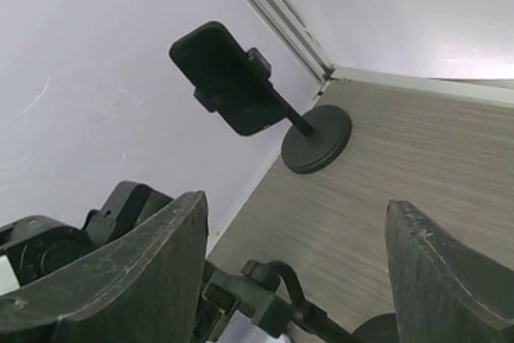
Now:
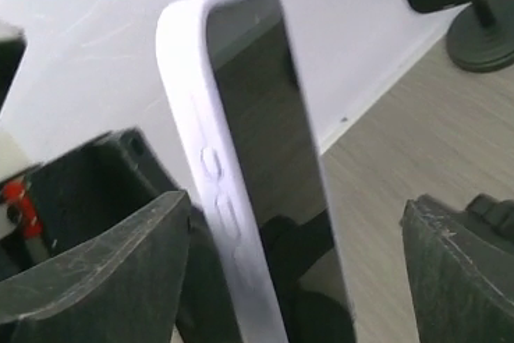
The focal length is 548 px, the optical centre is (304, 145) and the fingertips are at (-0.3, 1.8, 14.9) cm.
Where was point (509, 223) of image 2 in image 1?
[270, 278]
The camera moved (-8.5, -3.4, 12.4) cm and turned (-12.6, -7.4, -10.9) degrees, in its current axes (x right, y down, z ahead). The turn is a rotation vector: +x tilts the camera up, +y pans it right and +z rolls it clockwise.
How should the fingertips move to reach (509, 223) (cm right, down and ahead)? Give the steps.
Match in image 1: (270, 278)
Lens distortion: small
Without the rotation = (270, 278) rotated by (12.6, 7.4, 10.9) degrees = (328, 154)
Disparity in x = 328 - 509 = -181 px
Pixels from centre = 328 - 304 = 24 px
Depth = (focal length * move right - pixels from centre * move ahead) / disparity = (548 * (-8.5) - 24 * 12.4) / (-181) = (-4658 - 297.6) / (-181) = -4955.6 / (-181) = 27.4 cm
Right of the camera = (x - centre x) * depth / focal length = (509 - 304) * 27.4 / 548 = 10.2 cm
Down from the camera = (y - centre y) * depth / focal length = (223 - 145) * 27.4 / 548 = 3.9 cm
Offset = (right, down, depth) - fingertips = (10.2, 3.9, 27.4) - (-0.3, 1.8, 14.9) = (10.5, 2.1, 12.5) cm
Would the fingertips close on that exact spot? no
